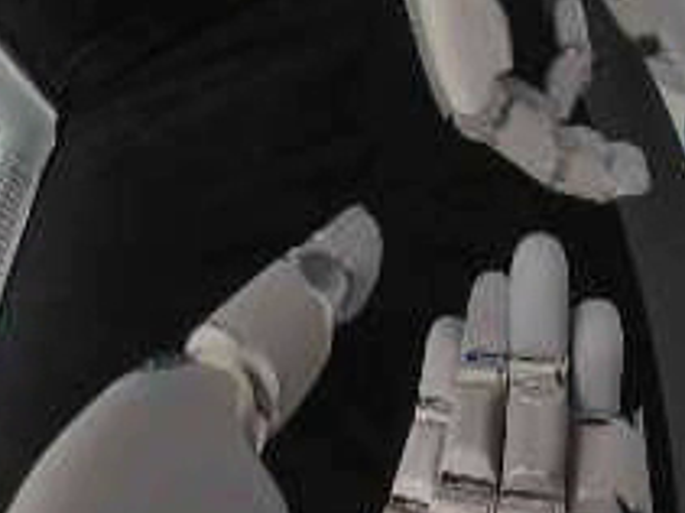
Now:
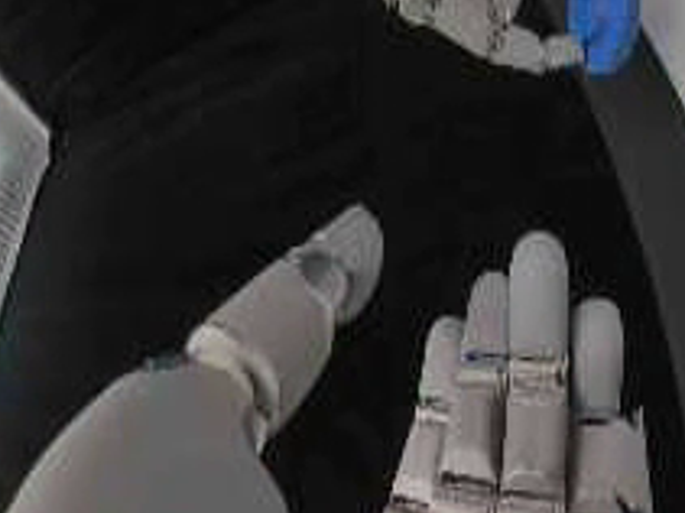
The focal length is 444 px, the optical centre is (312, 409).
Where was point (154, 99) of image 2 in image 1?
[160, 86]
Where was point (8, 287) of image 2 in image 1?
[10, 267]
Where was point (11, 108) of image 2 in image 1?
[18, 89]
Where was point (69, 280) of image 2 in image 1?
[72, 263]
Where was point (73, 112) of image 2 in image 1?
[78, 95]
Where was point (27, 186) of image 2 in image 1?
[32, 168]
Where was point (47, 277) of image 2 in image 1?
[49, 259]
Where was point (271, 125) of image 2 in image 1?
[276, 118]
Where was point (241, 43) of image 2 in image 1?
[249, 35]
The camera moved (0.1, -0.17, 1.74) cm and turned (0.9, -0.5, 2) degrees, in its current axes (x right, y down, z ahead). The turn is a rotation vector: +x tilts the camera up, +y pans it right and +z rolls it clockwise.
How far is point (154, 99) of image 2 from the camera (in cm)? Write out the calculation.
Match in image 1: (160, 86)
Lens distortion: too large to triangulate
Depth ≈ 130.0 cm
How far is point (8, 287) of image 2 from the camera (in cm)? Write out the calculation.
Match in image 1: (10, 267)
Lens distortion: too large to triangulate
Depth ≈ 136.0 cm
